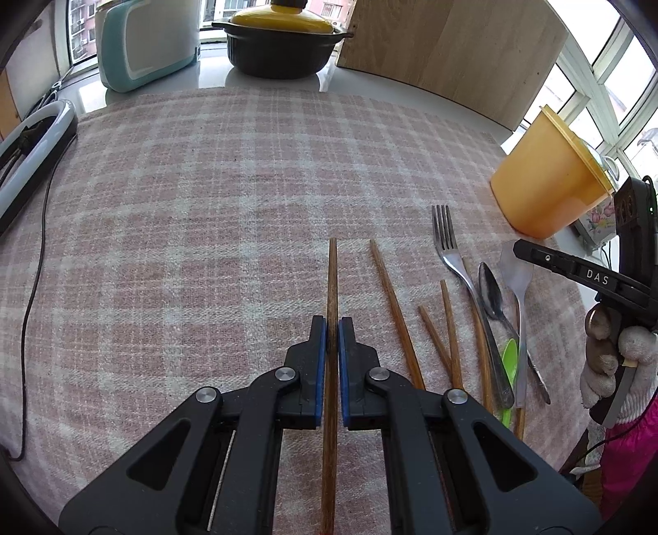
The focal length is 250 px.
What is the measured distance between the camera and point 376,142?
24.6 centimetres

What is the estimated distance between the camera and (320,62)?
0.909 ft

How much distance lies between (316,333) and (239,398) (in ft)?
0.143

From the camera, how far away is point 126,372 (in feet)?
0.322

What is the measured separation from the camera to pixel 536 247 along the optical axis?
0.175 metres

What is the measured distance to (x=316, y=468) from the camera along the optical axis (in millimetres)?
105

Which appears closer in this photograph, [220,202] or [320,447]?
[320,447]

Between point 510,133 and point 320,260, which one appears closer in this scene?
point 320,260

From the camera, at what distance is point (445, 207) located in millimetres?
222

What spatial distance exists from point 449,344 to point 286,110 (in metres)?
0.268

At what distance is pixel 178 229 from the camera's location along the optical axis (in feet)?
0.480

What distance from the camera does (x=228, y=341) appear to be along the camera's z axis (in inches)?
4.99

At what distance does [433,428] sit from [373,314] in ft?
0.312

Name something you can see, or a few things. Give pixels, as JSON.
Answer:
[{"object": "thin clear spoon", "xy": [519, 288]}]

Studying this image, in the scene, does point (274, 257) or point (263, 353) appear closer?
point (263, 353)

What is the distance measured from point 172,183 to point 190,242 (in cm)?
5.8

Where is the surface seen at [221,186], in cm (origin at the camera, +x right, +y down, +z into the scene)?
(-8.0, -5.4, 17.0)

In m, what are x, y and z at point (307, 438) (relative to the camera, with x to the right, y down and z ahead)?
(-0.012, 0.097, 0.113)
